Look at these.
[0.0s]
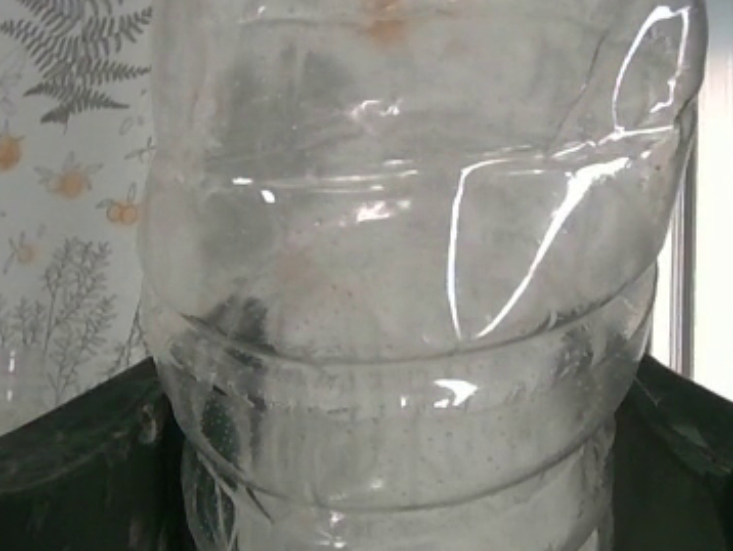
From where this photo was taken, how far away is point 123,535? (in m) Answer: Along the camera's viewing axis, point 123,535 is 0.084 m out.
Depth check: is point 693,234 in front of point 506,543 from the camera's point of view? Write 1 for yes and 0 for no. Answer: 0
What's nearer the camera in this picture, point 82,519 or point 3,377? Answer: Between point 82,519 and point 3,377, the one more in the foreground is point 82,519.
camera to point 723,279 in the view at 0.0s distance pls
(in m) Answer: Seen from the camera, point 723,279 in the view at 0.0s lies at a depth of 0.362 m.
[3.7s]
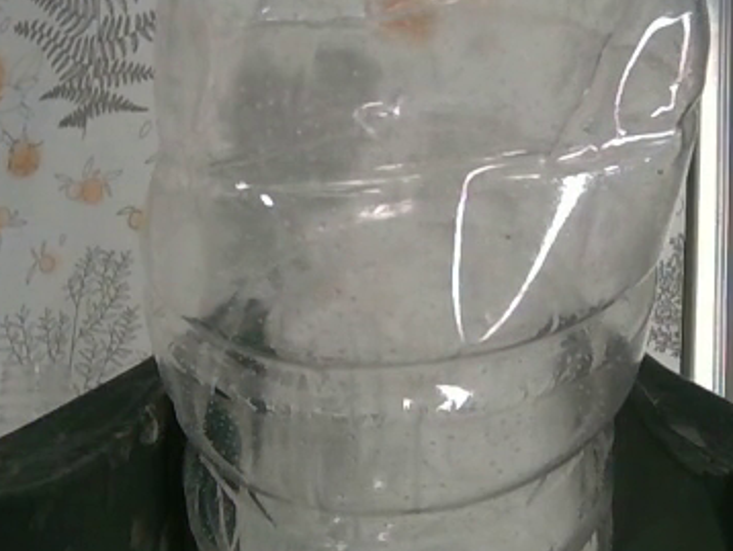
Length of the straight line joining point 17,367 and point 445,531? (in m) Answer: The distance separating point 17,367 and point 445,531 is roughly 0.383 m.
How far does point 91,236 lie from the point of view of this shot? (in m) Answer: Seen from the camera, point 91,236 lies at a depth of 0.409 m.
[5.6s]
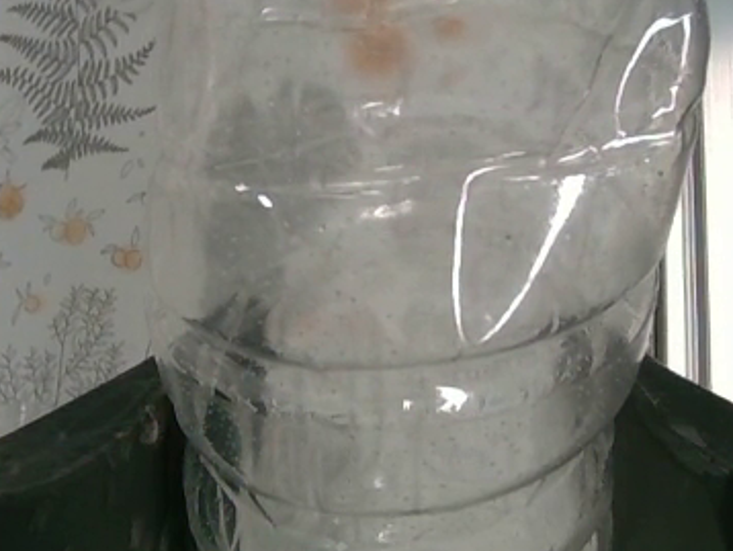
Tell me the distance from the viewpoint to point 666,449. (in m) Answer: From the lens, point 666,449 is about 0.085 m away.
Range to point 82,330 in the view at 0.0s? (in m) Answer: The photo places point 82,330 in the view at 0.0s at a depth of 0.408 m.
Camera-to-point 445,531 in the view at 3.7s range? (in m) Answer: The z-distance from the camera to point 445,531 in the view at 3.7s is 0.072 m.
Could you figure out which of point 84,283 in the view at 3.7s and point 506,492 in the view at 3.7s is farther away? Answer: Of point 84,283 in the view at 3.7s and point 506,492 in the view at 3.7s, the more distant from the viewpoint is point 84,283 in the view at 3.7s.
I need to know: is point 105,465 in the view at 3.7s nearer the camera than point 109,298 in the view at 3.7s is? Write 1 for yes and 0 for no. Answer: 1
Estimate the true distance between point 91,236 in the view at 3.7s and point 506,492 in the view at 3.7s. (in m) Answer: Measured point to point, point 91,236 in the view at 3.7s and point 506,492 in the view at 3.7s are 0.370 m apart.
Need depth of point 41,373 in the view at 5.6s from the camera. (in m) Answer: The camera is separated from point 41,373 in the view at 5.6s by 0.413 m.
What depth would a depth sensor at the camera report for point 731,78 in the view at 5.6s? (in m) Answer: Measured from the camera, point 731,78 in the view at 5.6s is 0.368 m away.
